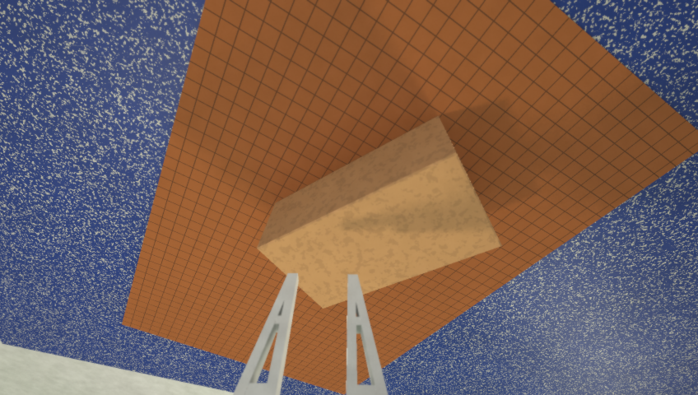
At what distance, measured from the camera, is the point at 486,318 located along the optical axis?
27.7 centimetres

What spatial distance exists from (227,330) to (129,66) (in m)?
0.251

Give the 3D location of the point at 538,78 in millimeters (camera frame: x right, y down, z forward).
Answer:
(96, -60, 156)

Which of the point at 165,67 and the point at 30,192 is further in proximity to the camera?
the point at 30,192

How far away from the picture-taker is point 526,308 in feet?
0.870

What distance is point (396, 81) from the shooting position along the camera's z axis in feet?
0.526

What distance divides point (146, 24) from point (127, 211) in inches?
5.31

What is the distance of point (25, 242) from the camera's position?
25.1cm

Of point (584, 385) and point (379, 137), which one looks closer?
point (379, 137)

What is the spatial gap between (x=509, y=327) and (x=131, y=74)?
13.53 inches

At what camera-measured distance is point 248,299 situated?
10.94 inches

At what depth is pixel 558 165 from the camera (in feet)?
0.602

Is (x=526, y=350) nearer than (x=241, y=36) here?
No

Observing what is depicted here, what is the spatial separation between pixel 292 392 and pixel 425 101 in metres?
0.391

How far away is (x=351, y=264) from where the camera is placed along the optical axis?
0.179 meters

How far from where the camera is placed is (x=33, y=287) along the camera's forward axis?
0.942ft

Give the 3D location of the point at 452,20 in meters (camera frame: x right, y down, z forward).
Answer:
(0.048, -0.082, 0.143)
